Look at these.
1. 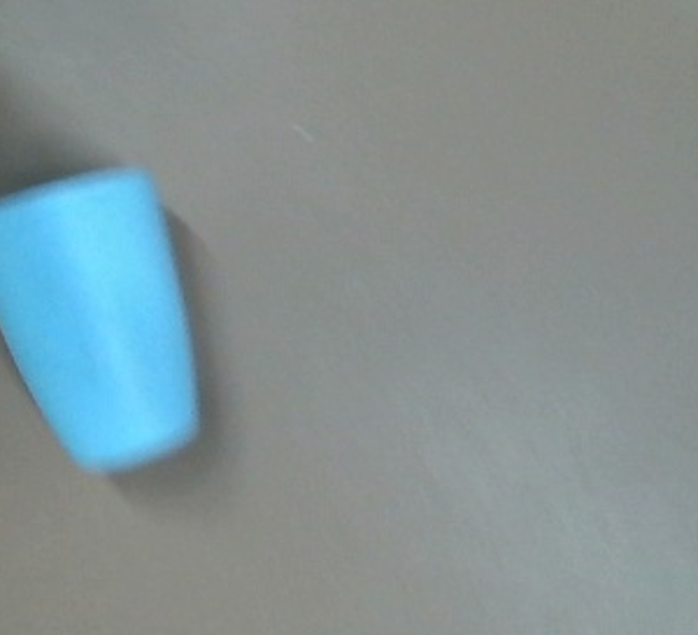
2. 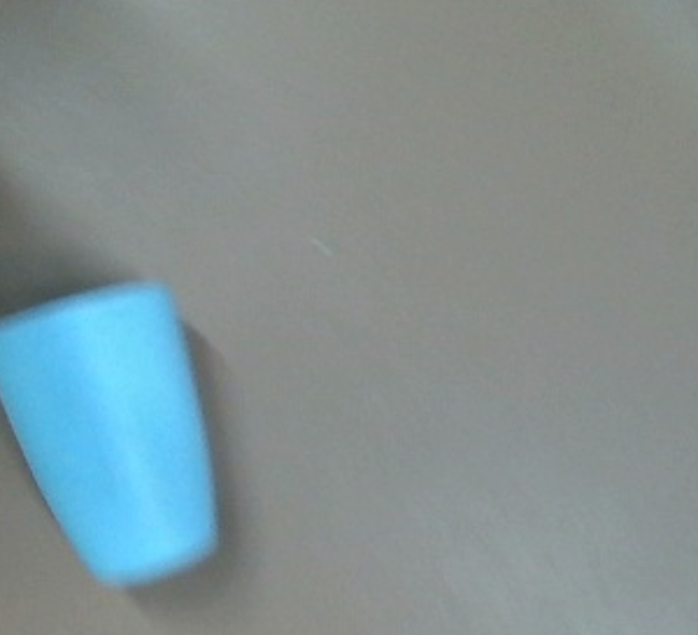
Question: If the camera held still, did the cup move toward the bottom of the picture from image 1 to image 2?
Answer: yes

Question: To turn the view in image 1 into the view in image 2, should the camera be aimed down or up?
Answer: up

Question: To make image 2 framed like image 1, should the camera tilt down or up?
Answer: down

